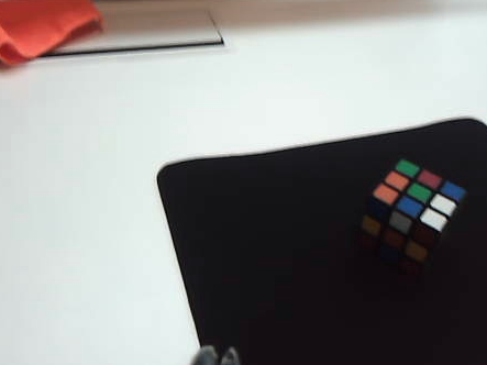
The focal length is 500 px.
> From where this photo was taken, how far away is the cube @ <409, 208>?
~36.6 centimeters
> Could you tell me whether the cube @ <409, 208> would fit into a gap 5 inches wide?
Yes
